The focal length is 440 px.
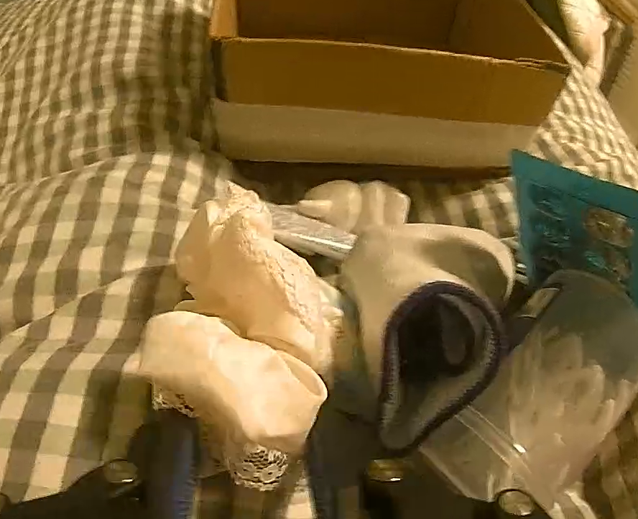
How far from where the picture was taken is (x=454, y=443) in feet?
0.42

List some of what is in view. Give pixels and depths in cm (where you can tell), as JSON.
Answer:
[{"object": "cardboard box", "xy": [380, 72], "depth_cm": 21.3}, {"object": "cream lace cloth", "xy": [232, 388]}]

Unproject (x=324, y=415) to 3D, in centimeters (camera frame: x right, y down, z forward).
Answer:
(0.2, 3.7, 10.0)

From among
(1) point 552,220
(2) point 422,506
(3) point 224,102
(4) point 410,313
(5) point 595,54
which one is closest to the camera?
(2) point 422,506

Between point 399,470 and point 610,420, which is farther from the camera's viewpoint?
point 610,420

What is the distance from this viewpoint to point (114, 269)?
0.16 metres

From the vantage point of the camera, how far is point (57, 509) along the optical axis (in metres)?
0.06

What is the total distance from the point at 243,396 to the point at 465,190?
0.761 ft

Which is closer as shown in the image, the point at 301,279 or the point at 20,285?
the point at 301,279

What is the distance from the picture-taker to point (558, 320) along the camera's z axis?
0.454 ft

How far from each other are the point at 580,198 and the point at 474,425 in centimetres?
8.1

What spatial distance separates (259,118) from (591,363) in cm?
20.0

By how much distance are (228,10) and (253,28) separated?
0.321 ft

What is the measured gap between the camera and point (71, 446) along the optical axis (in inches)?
3.85

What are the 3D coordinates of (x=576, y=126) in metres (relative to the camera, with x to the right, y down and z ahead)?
(0.229, -0.115, 0.328)

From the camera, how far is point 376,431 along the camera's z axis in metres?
0.13

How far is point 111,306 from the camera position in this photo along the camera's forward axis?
14.6 centimetres

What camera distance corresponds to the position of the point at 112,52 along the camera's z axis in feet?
0.92
